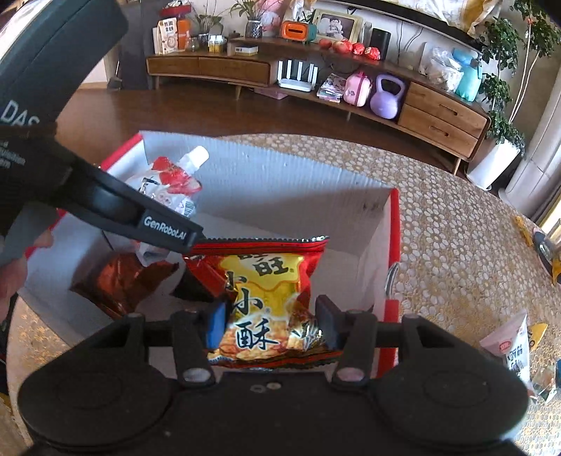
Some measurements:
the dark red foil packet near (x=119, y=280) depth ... 7.6 in
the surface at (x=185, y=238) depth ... 5.3 in
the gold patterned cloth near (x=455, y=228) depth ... 13.6 in
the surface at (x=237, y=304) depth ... 5.1 in
